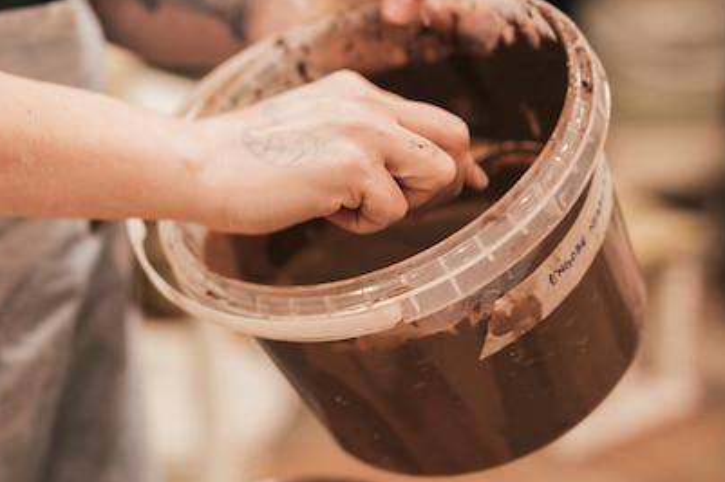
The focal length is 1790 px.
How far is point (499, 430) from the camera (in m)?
0.87
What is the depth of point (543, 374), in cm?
85.5
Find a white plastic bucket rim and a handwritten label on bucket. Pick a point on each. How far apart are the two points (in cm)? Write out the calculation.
White plastic bucket rim: at (438, 262), depth ≈ 80.6 cm
Handwritten label on bucket: at (555, 269), depth ≈ 82.8 cm
Offset in the image plane ≈ 5.8 cm
Depth offset = 82.8 - 80.6 = 2.2 cm
Distance = √(offset in the image plane² + depth offset²) = √(5.8² + 2.2²) = 6.2 cm
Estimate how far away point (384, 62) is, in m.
1.00
